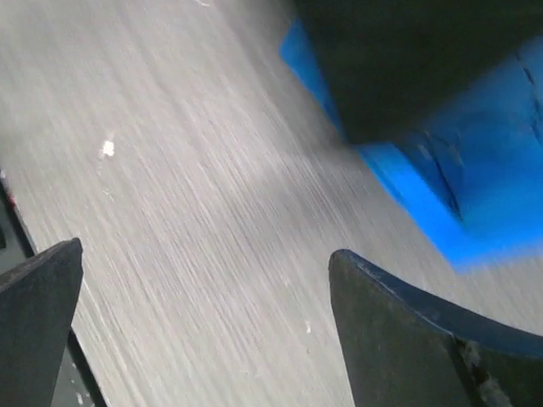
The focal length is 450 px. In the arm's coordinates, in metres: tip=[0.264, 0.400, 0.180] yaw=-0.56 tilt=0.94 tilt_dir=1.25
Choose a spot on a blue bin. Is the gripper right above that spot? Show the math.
Blue bin: at (535, 113)
Going straight down, the gripper lands at: (285, 233)
Gap right in the picture ≈ 0.140 m
Gap up in the picture ≈ 0.069 m
Picture right, in the arm's axes = (cos(yaw), sin(yaw)) = (cos(-0.56), sin(-0.56)) = (0.847, -0.531)
Picture up, in the arm's axes = (-sin(yaw), cos(yaw)) = (0.531, 0.847)
Move = gap right * picture right + gap up * picture up = 0.140 * (0.847, -0.531) + 0.069 * (0.531, 0.847) = (0.155, -0.016) m
New position = tip + move = (0.264, 0.400) + (0.155, -0.016) = (0.419, 0.384) m
Length of the move = sqrt(0.155^2 + (-0.016)^2) = 0.156 m
Lined up (within 0.02 m)? 0.156 >= 0.02, so no
